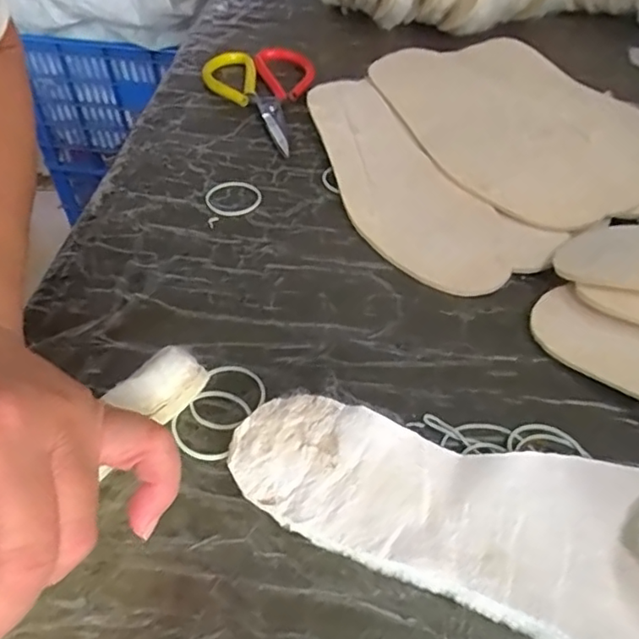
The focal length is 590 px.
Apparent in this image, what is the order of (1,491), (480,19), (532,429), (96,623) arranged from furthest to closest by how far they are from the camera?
(480,19)
(532,429)
(96,623)
(1,491)

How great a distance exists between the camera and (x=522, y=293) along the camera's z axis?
38.7 cm

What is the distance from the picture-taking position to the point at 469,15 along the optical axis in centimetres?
58.8

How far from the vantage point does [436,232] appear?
0.413m

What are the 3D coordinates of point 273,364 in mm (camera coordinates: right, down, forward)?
(-27, 26, 343)

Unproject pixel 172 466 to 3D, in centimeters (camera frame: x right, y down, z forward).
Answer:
(-5.3, 5.3, 21.3)

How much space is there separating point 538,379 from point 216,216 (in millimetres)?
247

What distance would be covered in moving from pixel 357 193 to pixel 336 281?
0.082 m

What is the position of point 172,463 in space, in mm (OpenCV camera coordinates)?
(-53, 52, 213)

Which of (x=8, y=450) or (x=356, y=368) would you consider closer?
(x=8, y=450)

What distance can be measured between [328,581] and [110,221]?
0.289 metres

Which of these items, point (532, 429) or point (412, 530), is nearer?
point (412, 530)

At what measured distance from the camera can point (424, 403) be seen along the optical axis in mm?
325

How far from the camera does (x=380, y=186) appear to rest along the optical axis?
1.458 feet

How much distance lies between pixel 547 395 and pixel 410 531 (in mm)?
128

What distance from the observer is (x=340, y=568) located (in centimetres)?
26.4

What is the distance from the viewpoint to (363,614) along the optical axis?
0.250 m

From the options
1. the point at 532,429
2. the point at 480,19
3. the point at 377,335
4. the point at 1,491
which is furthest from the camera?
the point at 480,19

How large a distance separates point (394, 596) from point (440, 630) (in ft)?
0.074

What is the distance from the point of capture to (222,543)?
27.0 centimetres

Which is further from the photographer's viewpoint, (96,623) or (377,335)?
(377,335)

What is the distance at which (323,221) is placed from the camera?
0.433m

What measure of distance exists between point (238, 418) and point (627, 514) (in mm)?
192
